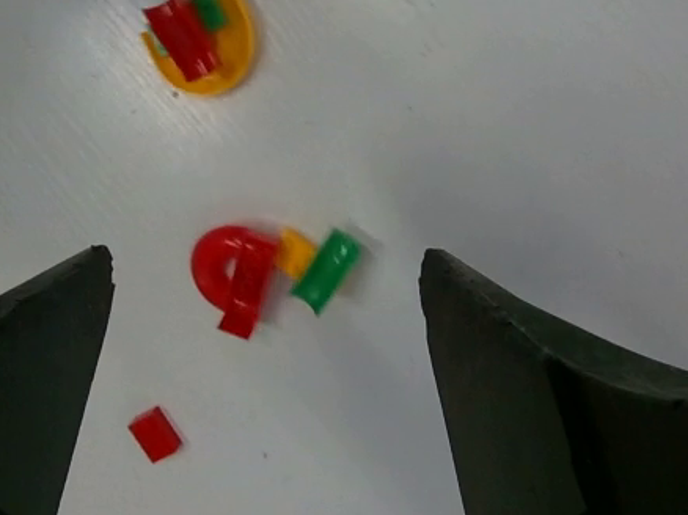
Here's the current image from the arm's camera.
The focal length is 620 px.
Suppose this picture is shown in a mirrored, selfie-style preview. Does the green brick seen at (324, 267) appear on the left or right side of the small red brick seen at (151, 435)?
left
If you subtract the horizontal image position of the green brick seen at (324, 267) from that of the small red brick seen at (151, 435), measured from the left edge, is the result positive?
no
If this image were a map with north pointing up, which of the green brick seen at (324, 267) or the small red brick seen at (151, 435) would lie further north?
the green brick
